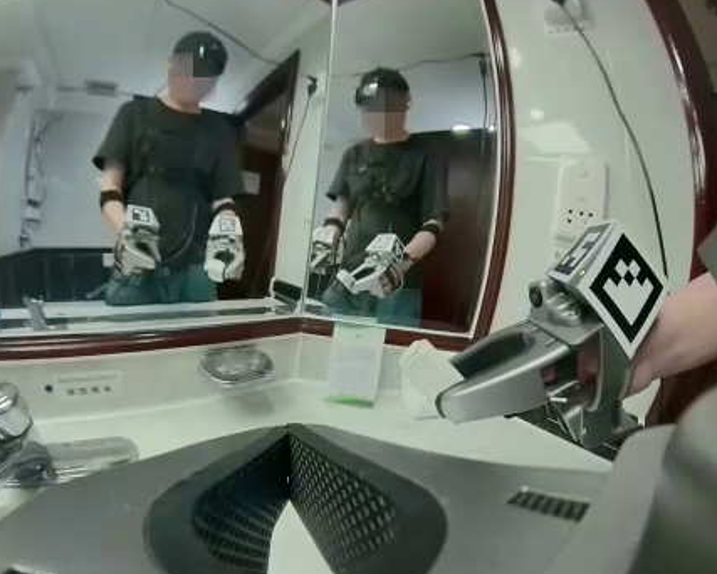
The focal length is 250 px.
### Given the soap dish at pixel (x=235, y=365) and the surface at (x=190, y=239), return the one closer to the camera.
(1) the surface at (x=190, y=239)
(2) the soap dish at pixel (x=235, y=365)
(2) the soap dish at pixel (x=235, y=365)

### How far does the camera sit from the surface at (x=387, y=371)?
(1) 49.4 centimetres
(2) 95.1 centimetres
(1) 49.4 centimetres

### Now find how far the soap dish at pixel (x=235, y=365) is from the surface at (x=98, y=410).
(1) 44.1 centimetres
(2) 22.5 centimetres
(2) 22.5 centimetres

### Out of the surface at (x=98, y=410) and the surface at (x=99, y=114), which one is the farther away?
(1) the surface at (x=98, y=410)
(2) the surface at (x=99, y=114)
(2) the surface at (x=99, y=114)

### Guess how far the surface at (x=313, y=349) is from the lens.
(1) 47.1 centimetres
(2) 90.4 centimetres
(1) 47.1 centimetres

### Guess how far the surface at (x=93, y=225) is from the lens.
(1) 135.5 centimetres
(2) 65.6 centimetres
(1) 135.5 centimetres

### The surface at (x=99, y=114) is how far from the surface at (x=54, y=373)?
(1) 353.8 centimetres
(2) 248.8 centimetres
(2) 248.8 centimetres

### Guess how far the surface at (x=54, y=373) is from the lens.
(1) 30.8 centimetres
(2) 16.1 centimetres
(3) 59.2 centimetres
(2) 16.1 centimetres

